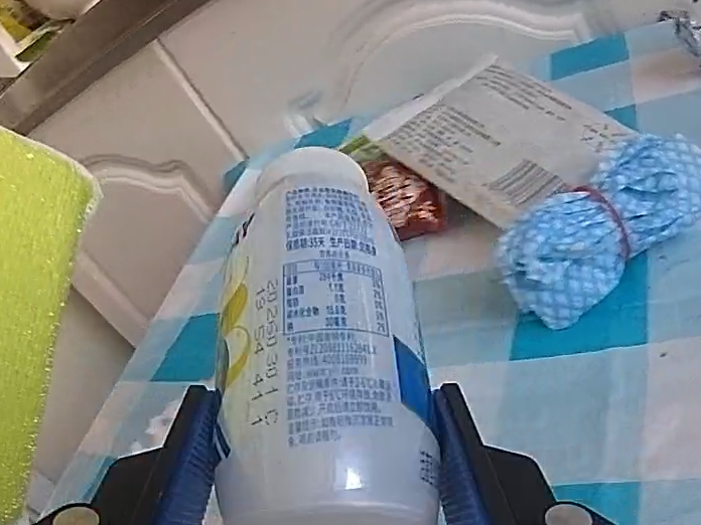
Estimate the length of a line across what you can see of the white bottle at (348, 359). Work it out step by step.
True size ≈ 3.8 cm
Edge pixels: (215, 362), (421, 358)
Apparent size = √((421 − 215)² + (362 − 358)²) = 206 px
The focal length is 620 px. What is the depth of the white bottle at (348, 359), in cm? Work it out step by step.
Depth = focal length × true size / apparent size = 620 × 3.8 / 206 = 11.4 cm
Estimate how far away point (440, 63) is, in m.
0.452
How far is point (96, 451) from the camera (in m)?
0.341
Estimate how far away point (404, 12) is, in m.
0.434
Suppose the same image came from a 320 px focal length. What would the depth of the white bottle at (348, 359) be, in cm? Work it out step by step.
Depth = focal length × true size / apparent size = 320 × 3.8 / 206 = 5.9 cm
